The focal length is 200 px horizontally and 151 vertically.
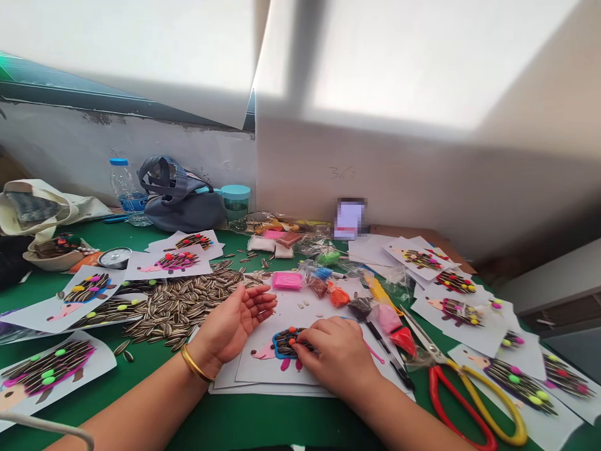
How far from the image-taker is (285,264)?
502mm

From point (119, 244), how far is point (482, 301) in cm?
85.2

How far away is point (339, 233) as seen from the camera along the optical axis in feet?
2.13

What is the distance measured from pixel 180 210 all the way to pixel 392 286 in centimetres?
58.8

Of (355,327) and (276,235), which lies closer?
(355,327)

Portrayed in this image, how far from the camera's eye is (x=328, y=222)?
2.145ft

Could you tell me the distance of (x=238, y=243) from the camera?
1.718 feet

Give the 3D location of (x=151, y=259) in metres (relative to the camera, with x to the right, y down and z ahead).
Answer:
(-0.320, 0.099, 0.418)

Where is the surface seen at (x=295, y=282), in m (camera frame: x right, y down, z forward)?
(-0.010, 0.166, 0.428)

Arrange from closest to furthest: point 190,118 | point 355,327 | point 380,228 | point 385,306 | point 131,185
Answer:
point 355,327 → point 385,306 → point 190,118 → point 131,185 → point 380,228

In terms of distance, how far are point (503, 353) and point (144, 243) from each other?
818mm

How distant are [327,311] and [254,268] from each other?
0.669 ft

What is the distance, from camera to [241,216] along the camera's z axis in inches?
21.53

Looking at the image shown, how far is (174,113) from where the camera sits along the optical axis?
42.1 cm

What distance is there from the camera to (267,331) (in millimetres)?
349

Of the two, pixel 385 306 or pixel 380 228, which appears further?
pixel 380 228

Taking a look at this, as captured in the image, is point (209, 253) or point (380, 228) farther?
point (380, 228)

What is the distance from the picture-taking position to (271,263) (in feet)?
1.63

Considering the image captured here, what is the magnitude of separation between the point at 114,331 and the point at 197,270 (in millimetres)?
175

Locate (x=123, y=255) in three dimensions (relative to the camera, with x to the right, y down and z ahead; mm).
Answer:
(-378, 87, 415)

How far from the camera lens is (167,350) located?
30.8cm

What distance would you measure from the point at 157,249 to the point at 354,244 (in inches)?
19.94

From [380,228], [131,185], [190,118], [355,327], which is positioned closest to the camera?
[355,327]
